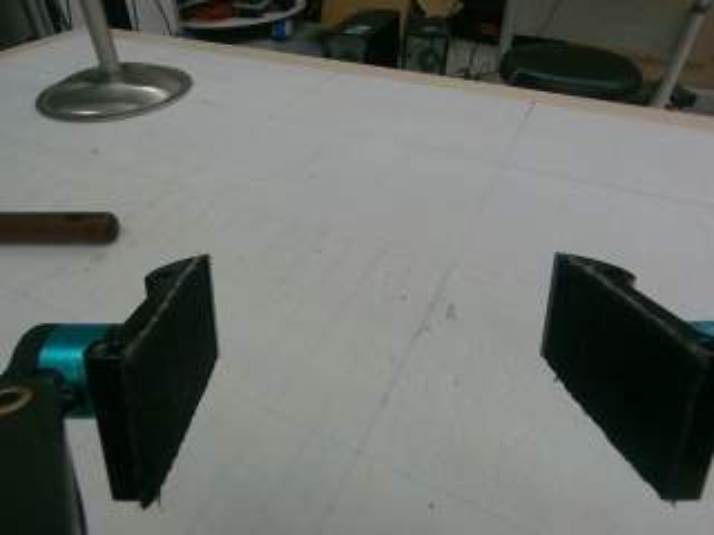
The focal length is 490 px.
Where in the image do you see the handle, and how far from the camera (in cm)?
(7, 228), 27.1 cm

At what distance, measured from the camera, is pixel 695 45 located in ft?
6.749

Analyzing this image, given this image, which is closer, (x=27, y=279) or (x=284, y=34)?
(x=27, y=279)

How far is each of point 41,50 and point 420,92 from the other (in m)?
0.478

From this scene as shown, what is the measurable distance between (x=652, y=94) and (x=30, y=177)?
196.1 centimetres

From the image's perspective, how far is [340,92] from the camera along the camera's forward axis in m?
0.465

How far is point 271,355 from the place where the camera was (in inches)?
8.62

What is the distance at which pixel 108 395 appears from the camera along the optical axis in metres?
0.063

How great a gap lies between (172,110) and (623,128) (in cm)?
38.8

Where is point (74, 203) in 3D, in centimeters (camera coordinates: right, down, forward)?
(-18.9, -4.3, 31.4)

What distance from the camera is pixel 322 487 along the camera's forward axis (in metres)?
0.173

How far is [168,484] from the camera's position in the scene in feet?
0.564

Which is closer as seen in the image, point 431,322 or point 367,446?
point 367,446

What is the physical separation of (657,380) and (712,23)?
2.559 metres

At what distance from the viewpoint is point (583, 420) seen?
0.198 m

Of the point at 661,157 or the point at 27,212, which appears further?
the point at 661,157

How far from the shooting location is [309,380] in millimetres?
209

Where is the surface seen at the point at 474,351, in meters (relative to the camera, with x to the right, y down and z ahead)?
(0.053, 0.038, 0.224)
